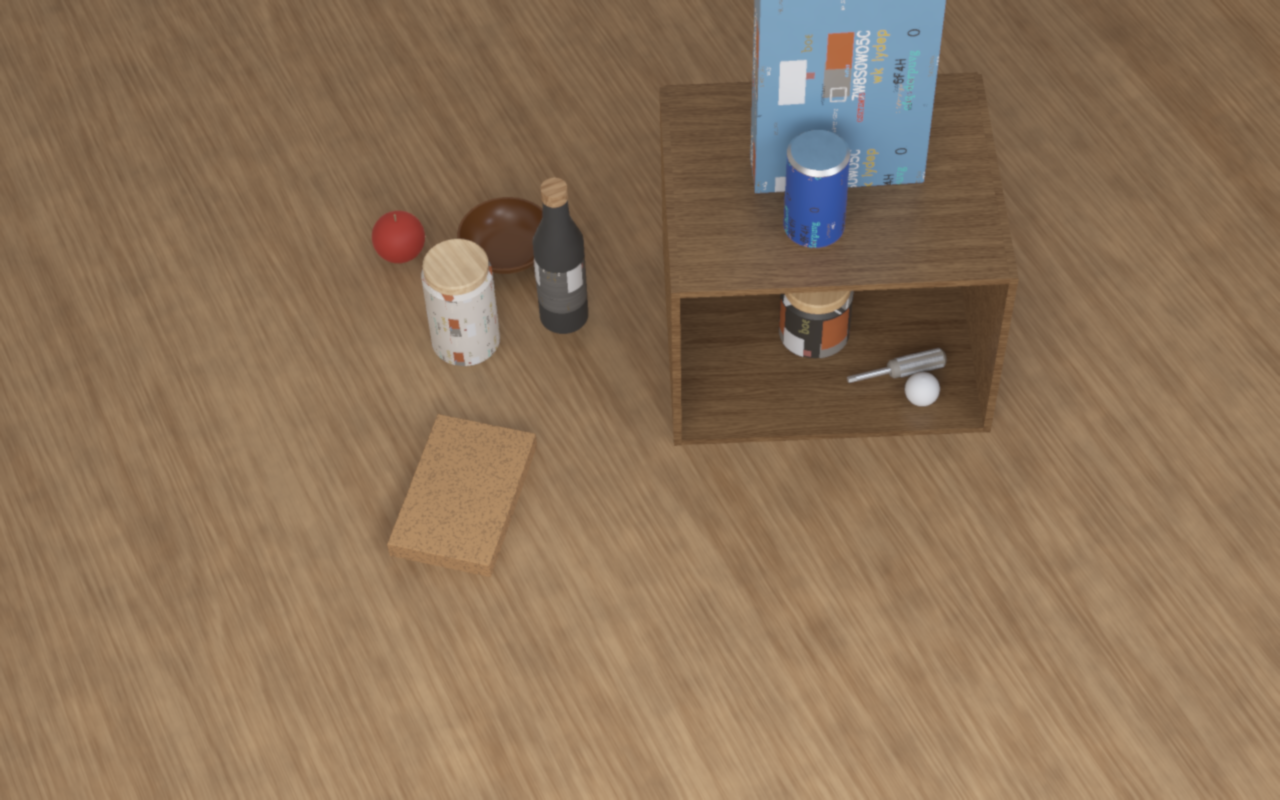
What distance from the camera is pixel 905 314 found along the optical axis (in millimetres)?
2645

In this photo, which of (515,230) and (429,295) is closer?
(429,295)

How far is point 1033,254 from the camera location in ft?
8.89

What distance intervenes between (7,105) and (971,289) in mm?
1296

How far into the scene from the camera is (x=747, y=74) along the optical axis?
114.31 inches

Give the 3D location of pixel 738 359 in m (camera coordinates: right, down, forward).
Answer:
(0.117, -0.048, 2.610)

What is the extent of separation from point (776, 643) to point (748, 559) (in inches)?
4.41

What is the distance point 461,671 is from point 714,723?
0.28 metres

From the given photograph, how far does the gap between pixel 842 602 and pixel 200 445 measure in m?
0.77

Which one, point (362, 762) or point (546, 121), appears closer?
point (362, 762)

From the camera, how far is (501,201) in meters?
2.74

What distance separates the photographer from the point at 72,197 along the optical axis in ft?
9.19

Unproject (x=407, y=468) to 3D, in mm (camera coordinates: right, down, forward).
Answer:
(-270, 79, 2538)

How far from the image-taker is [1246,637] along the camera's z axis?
7.810ft

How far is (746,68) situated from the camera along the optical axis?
9.548 feet

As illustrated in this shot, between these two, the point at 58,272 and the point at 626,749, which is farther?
the point at 58,272

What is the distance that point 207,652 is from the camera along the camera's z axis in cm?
239.8
